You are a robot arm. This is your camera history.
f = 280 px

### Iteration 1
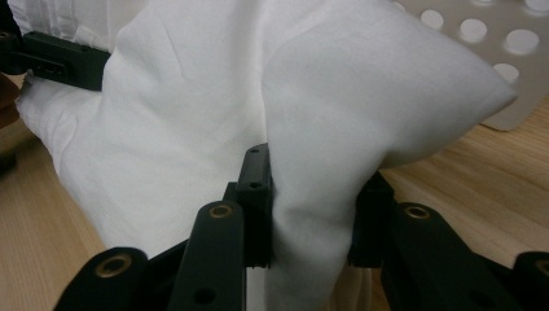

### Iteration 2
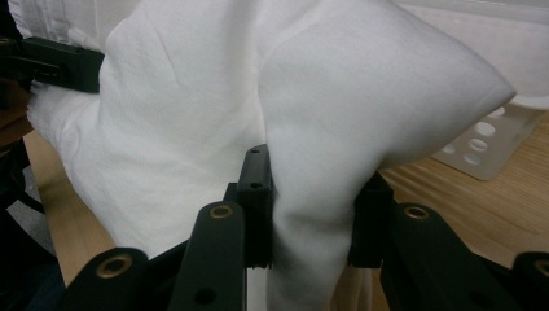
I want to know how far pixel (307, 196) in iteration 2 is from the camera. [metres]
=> 0.069m
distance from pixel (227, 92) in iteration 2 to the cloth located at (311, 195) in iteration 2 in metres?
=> 0.046m
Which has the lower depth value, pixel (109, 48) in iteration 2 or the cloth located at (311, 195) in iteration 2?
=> The cloth located at (311, 195) in iteration 2
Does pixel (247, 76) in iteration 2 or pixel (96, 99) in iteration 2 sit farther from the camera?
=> Pixel (96, 99) in iteration 2
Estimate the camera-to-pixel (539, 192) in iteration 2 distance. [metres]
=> 0.173m
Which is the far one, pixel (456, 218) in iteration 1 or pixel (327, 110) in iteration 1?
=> Pixel (456, 218) in iteration 1
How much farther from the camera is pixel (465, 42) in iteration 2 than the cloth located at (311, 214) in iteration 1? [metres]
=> 0.187m
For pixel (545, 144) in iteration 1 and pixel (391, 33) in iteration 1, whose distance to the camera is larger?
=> Pixel (545, 144) in iteration 1
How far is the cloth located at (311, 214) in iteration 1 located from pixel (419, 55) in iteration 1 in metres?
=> 0.045m
